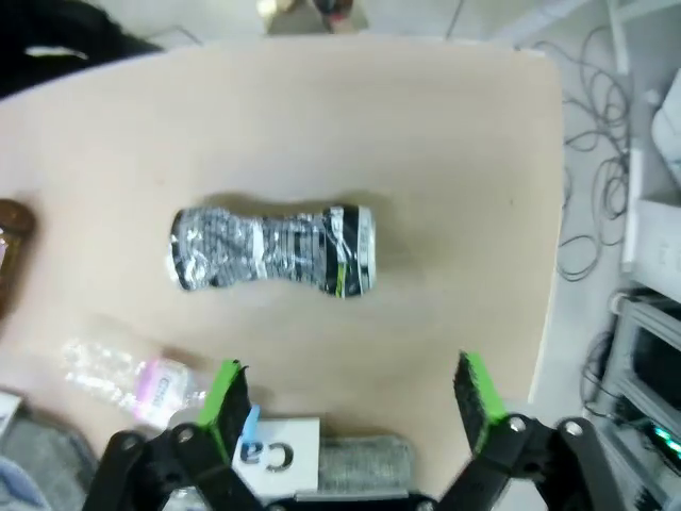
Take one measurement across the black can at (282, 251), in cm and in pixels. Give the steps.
True size ≈ 12.5 cm
Endpoints: (168, 251), (375, 251)
Apparent size = 375 − 168 = 207 px
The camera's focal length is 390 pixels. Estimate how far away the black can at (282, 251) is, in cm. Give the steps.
Distance = focal length × true size ÷ apparent size = 390 × 12.5 ÷ 207 = 23.6 cm
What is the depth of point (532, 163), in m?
0.261
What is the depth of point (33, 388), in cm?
31.5
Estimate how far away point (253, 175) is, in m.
0.263
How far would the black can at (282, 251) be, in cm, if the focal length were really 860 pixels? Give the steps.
Distance = focal length × true size ÷ apparent size = 860 × 12.5 ÷ 207 = 51.9 cm
